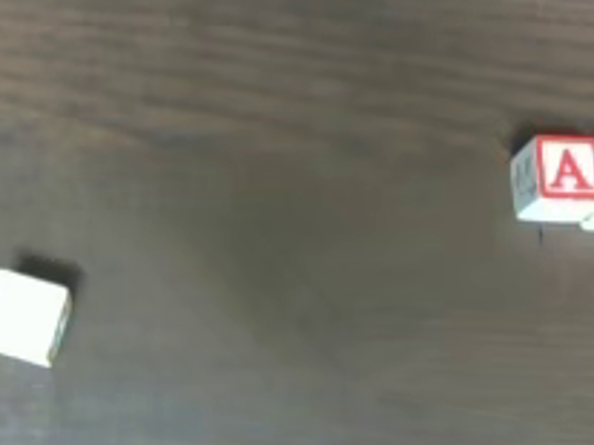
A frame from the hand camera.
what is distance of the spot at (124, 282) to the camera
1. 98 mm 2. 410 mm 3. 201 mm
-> 2
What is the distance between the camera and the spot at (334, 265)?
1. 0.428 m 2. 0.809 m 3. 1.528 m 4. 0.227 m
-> 1
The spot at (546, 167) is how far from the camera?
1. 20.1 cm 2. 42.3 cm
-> 2
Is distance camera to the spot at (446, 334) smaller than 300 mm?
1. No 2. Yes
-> 1
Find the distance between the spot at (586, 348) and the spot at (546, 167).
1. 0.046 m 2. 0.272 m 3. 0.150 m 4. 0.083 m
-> 4
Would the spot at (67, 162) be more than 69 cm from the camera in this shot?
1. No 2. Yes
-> 1
